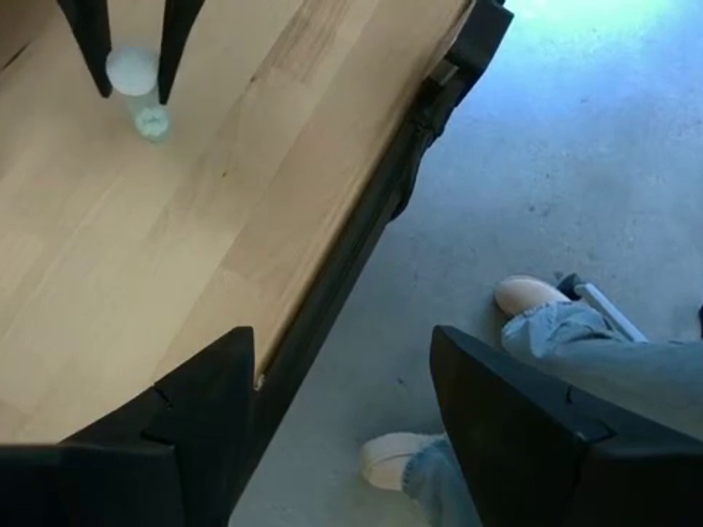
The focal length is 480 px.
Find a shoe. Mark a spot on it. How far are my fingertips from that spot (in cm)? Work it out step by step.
Where the fingertips would meet: pixel (339, 350), depth: about 11.0 cm
Shoe: pixel (387, 453), depth: about 98.1 cm
Ahead = object depth - fingertip depth = 98.1 - 11.0 = 87.1 cm
Right of the fingertips: about 18.0 cm
Down from the fingertips: about 36.6 cm
Distance = sqrt(ahead^2 + right^2 + down^2) = sqrt(87.1^2 + 18.0^2 + 36.6^2) = 96.2 cm
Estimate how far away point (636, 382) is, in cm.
59.9
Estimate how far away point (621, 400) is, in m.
0.620
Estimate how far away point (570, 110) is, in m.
1.281
